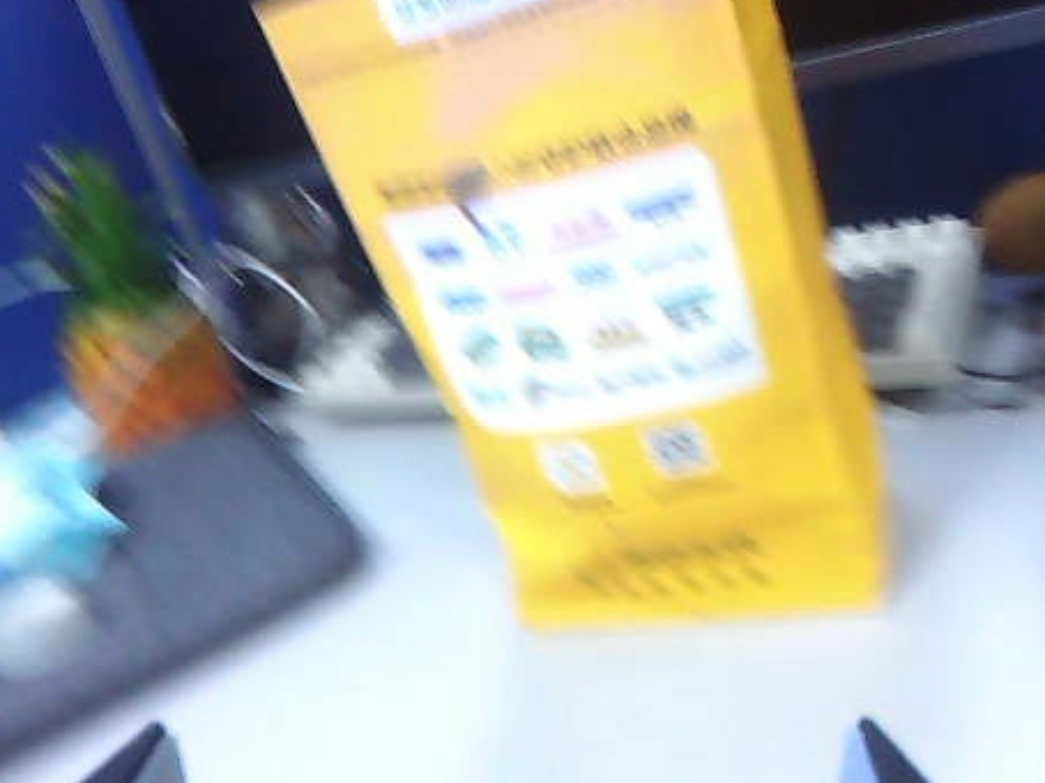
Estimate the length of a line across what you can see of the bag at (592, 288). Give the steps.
Physical size ≈ 15.3 cm
Edges: (420, 345), (820, 214)
Size in the image = √((820 − 420)² + (345 − 214)²) = 421 px
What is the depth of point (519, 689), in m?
0.422
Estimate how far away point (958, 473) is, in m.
0.482
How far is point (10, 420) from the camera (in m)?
0.859
